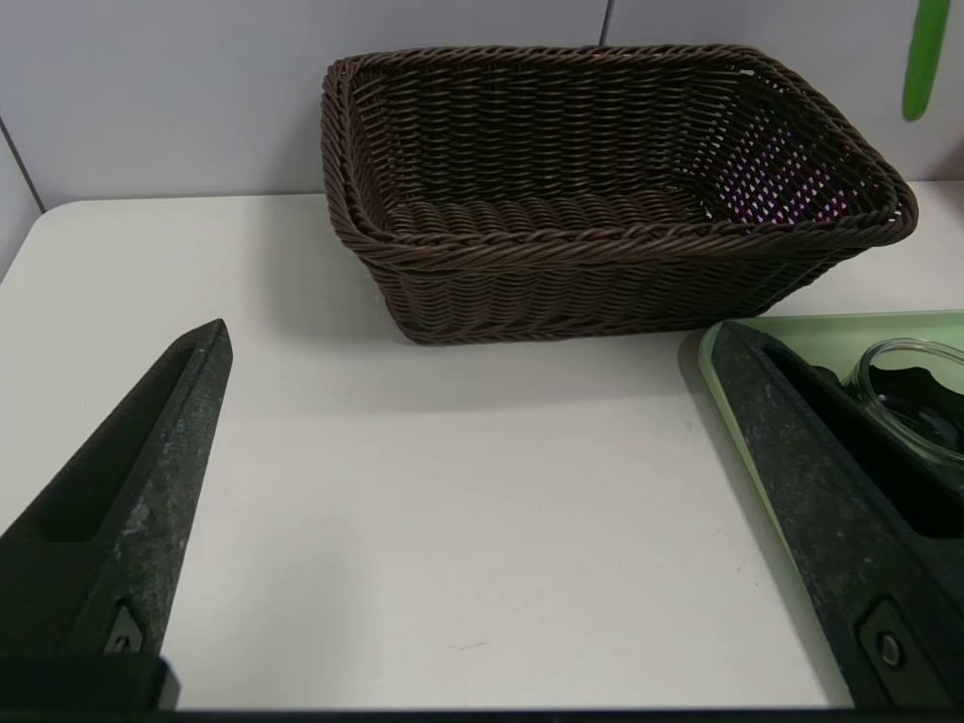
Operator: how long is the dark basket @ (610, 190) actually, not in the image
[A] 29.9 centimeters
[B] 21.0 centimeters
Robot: [A]
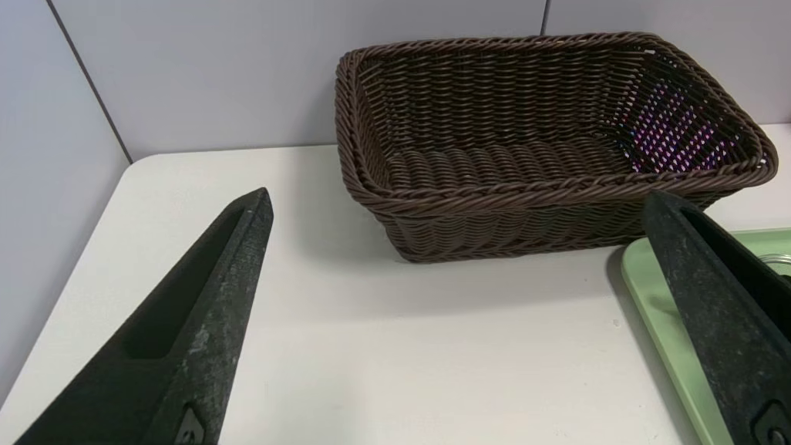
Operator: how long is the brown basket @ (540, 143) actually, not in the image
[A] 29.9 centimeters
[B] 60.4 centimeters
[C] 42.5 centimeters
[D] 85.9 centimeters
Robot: [A]
